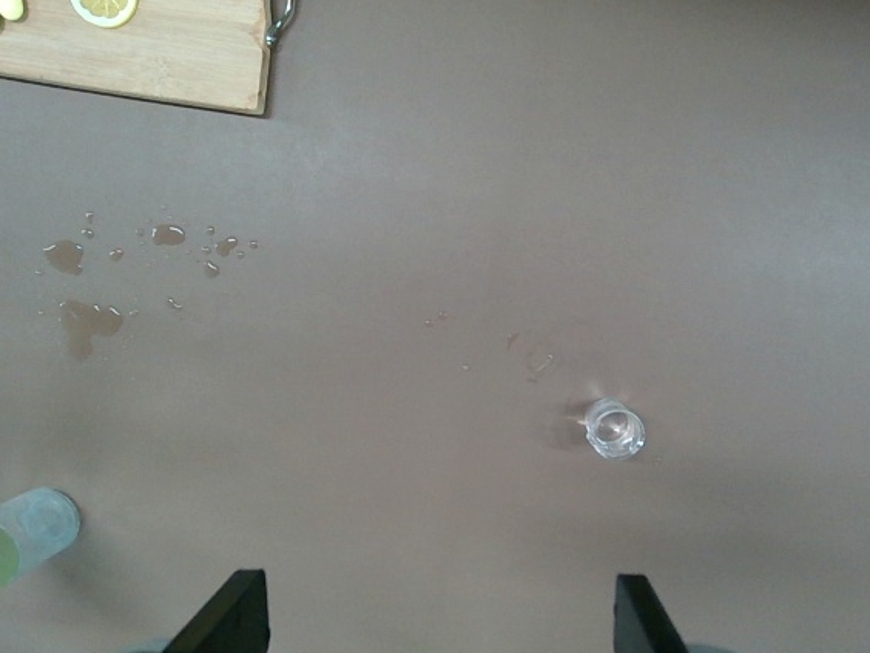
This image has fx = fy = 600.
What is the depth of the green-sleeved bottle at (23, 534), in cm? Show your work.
Actual span: about 7.0 cm
Edge pixels: (4, 503), (41, 564)
Span in the image = sqrt((41 - 4)^2 + (564 - 503)^2) = 71 px
Distance = focal length * actual span / span in the image = 600 * 7.0 / 71 = 59.2 cm
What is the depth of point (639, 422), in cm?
60.3
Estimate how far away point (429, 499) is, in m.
0.63
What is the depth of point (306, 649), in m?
0.66
